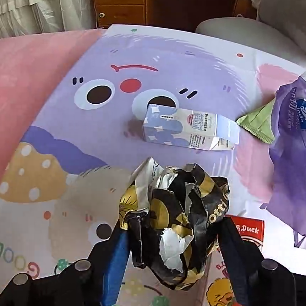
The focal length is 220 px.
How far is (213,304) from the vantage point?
13.8cm

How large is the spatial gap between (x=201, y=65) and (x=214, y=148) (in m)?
0.161

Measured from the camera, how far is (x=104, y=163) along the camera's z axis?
24.8 cm

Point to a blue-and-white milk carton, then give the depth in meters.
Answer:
(186,131), 0.232 meters

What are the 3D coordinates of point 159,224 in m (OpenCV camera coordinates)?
(0.003, 0.033, 0.097)

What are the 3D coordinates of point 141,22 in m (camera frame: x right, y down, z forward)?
(-0.089, -0.816, 1.189)

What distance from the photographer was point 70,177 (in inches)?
9.52

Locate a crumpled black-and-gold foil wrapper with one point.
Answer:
(175,217)

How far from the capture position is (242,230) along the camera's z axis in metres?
0.167

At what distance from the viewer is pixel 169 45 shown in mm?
362

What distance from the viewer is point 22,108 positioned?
48.3 cm

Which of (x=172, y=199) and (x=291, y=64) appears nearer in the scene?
(x=172, y=199)

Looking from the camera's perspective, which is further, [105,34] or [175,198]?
[105,34]

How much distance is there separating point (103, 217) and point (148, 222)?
5.15 inches

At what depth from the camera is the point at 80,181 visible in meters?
0.239

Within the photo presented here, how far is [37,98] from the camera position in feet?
1.612

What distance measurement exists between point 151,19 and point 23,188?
1.282 metres

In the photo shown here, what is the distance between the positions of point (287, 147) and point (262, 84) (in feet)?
0.770

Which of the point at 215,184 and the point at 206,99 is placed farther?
the point at 206,99
